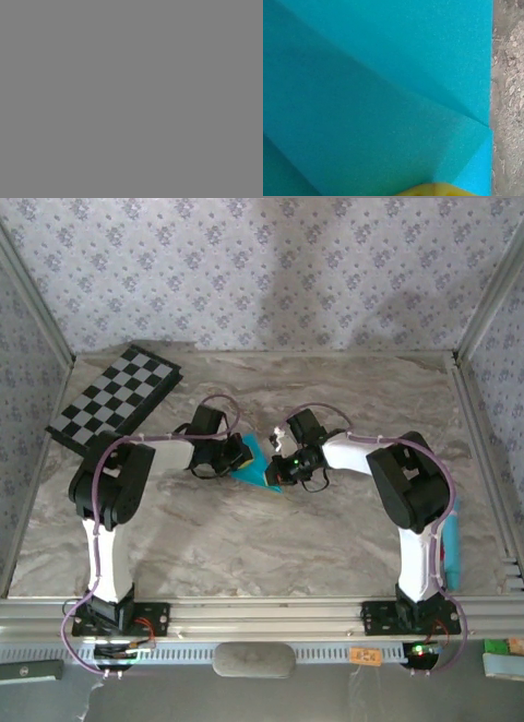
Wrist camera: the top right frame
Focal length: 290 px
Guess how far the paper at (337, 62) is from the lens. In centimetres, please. 6.1 centimetres
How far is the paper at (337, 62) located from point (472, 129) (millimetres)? 57 millimetres
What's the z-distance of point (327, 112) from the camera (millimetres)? 63 millimetres
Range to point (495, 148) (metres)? 0.117 metres
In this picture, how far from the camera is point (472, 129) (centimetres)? 9.8 centimetres
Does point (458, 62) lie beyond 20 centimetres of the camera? nope
